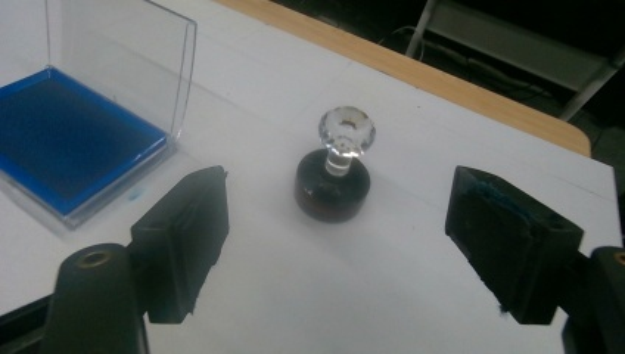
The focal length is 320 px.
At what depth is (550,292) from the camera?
2.71 inches

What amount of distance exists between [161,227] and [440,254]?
206 mm

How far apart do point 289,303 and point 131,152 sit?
5.86 inches

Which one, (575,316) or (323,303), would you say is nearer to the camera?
(575,316)

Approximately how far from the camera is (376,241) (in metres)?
0.224

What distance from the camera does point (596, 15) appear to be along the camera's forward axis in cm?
123.1

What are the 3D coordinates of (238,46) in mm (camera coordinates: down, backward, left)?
(-146, -358, 83)

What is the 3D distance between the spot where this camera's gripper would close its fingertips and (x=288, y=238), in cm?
11.1

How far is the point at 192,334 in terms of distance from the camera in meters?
0.170

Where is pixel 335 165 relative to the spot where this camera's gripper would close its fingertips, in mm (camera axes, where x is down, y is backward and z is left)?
(-14, -103, -7)

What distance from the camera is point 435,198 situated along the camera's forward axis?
0.258 m

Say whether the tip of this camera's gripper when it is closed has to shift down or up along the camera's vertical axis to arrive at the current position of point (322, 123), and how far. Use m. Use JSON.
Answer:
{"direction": "up", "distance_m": 0.039}

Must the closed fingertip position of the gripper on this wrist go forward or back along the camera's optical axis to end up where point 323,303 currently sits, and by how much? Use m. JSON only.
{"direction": "forward", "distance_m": 0.079}

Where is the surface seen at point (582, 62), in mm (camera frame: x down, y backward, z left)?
(-476, -1328, -1132)

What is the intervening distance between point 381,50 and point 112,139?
0.351 metres

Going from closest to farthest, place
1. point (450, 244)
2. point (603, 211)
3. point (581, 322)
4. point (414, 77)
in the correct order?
point (581, 322), point (450, 244), point (603, 211), point (414, 77)

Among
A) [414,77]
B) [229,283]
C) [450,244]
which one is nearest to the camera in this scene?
[229,283]

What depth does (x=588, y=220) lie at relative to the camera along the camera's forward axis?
0.269m

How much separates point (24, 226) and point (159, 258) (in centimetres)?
19.4

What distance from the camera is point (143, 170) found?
22.6 cm

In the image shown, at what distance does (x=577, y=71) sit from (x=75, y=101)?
1.760 meters

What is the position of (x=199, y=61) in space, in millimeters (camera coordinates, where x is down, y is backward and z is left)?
(-119, -329, 116)

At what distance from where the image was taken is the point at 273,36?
0.384 meters

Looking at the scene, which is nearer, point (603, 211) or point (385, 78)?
point (603, 211)

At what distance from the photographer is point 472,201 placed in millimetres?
86

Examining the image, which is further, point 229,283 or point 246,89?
point 246,89

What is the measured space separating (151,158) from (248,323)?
0.434ft
